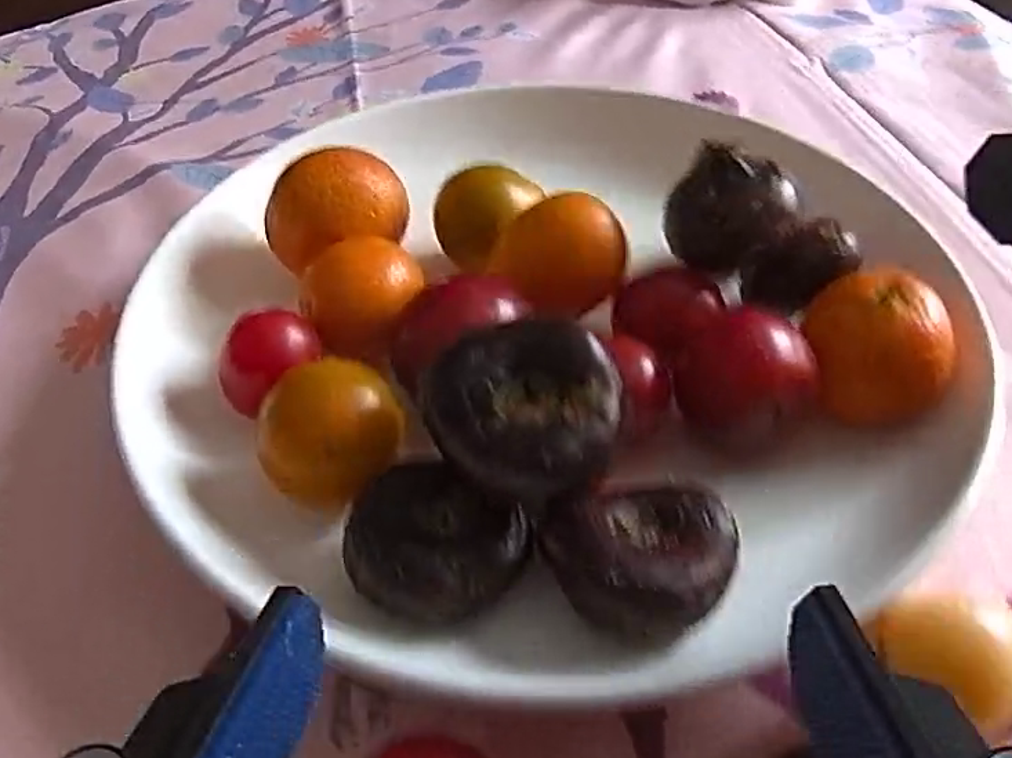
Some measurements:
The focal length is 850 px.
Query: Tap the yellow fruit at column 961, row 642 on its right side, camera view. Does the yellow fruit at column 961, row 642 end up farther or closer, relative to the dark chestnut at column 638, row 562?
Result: closer
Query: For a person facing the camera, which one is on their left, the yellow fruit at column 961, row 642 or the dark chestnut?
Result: the yellow fruit
